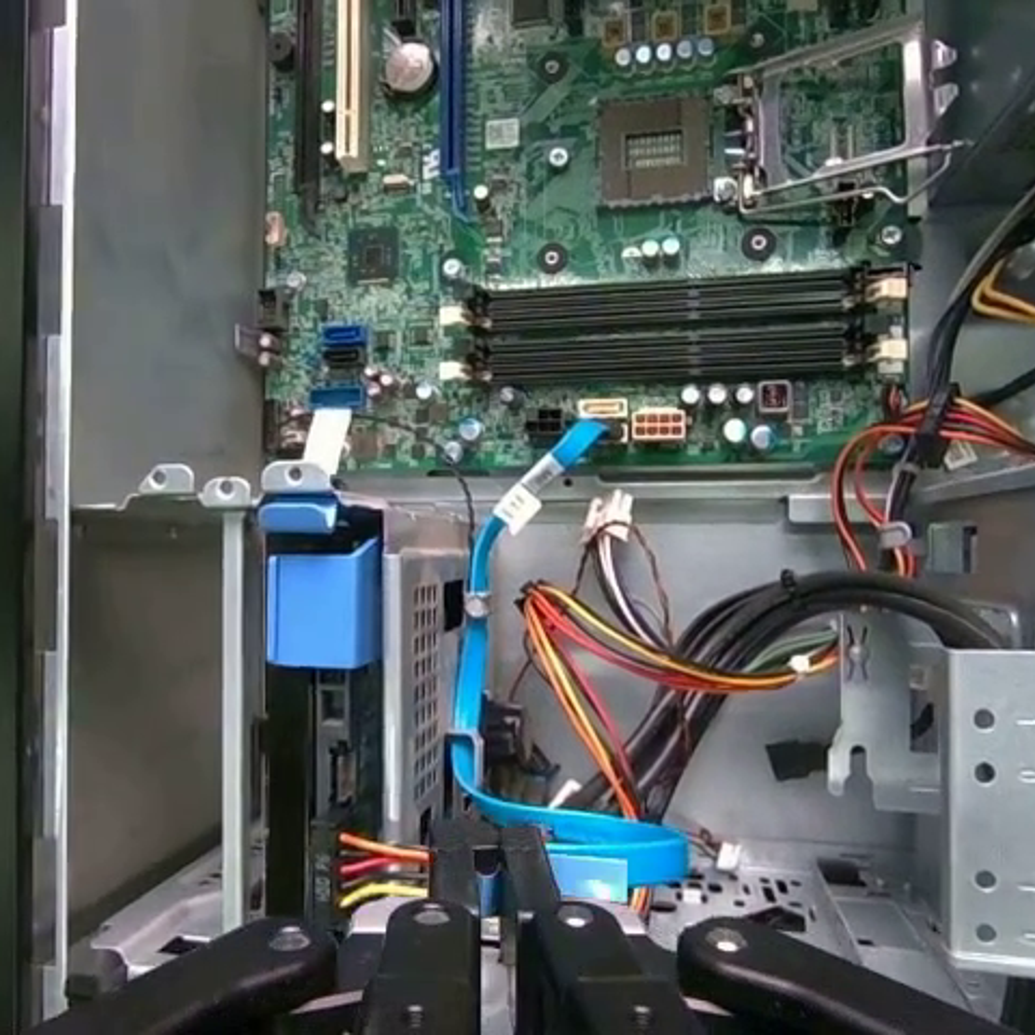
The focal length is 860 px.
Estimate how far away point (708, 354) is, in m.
0.307
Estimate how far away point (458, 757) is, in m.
0.257
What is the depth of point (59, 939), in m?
0.203
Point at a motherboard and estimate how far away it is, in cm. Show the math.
Location: (550, 214)
Edge pixels: (266, 237), (913, 237)
Span in pixels = 913 - 266 = 647 px
True span ~ 24.3 cm
Distance = focal length * true span / span in pixels = 860 * 24.3 / 647 = 32.3 cm
